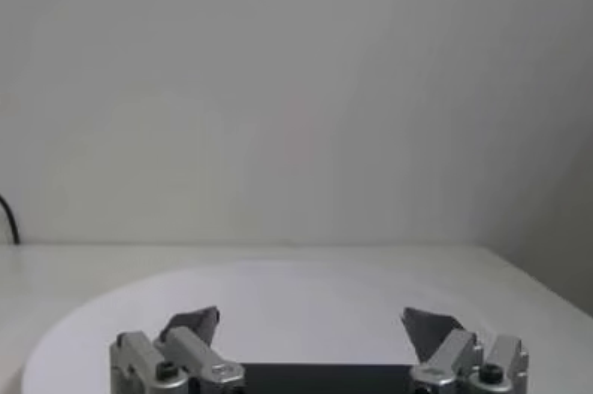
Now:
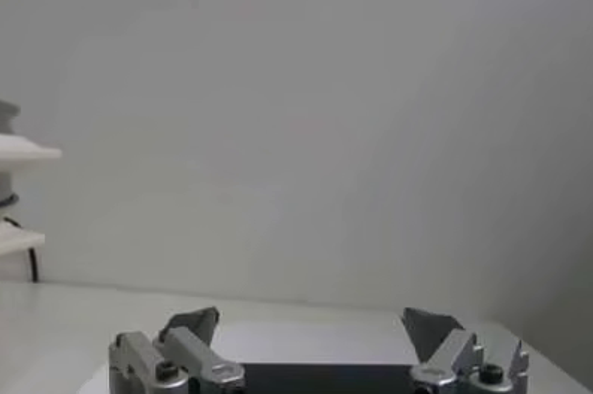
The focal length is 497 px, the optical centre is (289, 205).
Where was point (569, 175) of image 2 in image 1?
[551, 90]
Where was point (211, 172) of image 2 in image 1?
[181, 115]
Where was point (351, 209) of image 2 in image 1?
[328, 143]
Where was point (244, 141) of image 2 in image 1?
[211, 80]
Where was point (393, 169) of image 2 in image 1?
[368, 98]
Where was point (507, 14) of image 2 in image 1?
out of view
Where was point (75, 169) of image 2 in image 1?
[41, 124]
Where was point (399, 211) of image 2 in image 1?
[377, 141]
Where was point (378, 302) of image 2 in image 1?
[363, 235]
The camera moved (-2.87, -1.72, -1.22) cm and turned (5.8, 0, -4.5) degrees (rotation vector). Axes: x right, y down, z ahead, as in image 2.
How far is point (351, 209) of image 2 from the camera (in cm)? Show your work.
Match in image 1: (328, 143)
Lens distortion: small
Corrected for the turn = (328, 143) rotated by (-5.8, 0, 4.5) degrees = (330, 197)
Disparity in x = 330 - 351 = -21 px
Pixels from centre = 330 - 289 = 41 px
Depth = (focal length * move right - pixels from centre * move ahead) / disparity = (497 * (-2.87) - 41 * (-1.22)) / (-21) = (-1426.39 - (-50.02)) / (-21) = -1376.37 / (-21) = 65.5 cm
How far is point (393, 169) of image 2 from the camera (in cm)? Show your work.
Match in image 1: (368, 98)
Lens distortion: small
Corrected for the turn = (368, 98) rotated by (-5.8, 0, 4.5) degrees = (373, 156)
Disparity in x = 373 - 393 = -20 px
Pixels from centre = 373 - 289 = 84 px
Depth = (focal length * move right - pixels from centre * move ahead) / disparity = (497 * (-2.87) - 84 * (-1.22)) / (-20) = (-1426.39 - (-102.48)) / (-20) = -1323.91 / (-20) = 66.2 cm
